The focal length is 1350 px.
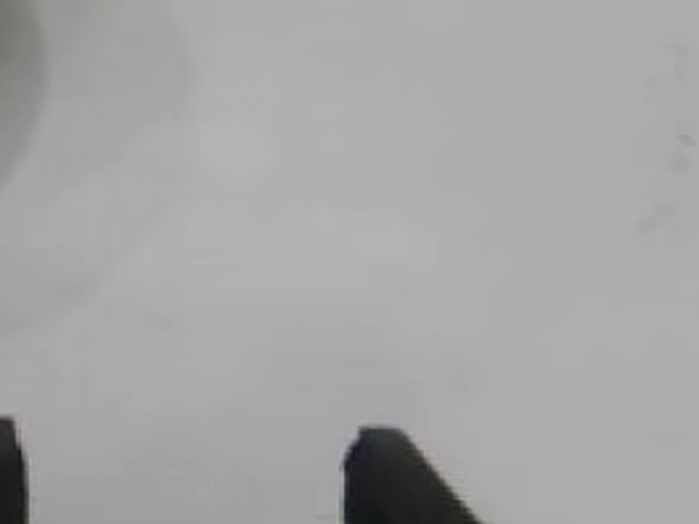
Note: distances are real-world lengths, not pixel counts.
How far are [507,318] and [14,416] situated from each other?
0.143m

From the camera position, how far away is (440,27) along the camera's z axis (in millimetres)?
474

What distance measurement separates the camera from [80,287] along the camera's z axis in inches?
15.53

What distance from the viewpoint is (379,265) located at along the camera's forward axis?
40.9cm

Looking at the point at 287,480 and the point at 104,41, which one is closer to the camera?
the point at 287,480

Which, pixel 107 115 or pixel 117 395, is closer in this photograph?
pixel 117 395

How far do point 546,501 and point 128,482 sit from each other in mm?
109

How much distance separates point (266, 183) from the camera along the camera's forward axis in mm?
424

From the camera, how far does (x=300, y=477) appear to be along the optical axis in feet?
1.195

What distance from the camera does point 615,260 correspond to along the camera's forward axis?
41.8 centimetres

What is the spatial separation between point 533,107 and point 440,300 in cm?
8.7

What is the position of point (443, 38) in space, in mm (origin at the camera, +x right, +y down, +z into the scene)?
(32, -77, 471)

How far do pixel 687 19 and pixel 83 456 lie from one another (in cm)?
26.3

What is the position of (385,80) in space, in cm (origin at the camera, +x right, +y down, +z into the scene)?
(1.2, -6.1, 45.6)

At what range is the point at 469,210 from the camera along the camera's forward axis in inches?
16.72

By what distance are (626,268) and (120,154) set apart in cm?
15.8

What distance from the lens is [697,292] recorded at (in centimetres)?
41.3

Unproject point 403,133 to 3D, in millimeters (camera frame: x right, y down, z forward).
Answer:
(18, -42, 442)

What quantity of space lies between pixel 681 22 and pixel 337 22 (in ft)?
0.390

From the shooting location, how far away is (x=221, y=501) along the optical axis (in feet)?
1.174
